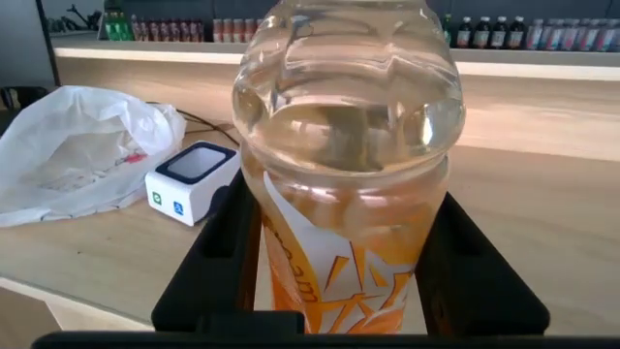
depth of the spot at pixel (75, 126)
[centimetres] 60.8 centimetres
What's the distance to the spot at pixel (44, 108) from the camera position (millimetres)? 554 millimetres
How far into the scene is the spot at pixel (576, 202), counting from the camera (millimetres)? 467 millimetres
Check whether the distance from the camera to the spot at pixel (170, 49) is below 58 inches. Yes
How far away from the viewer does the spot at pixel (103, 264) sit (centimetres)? 37.4 centimetres
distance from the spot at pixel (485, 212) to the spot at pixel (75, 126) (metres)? 0.732 metres
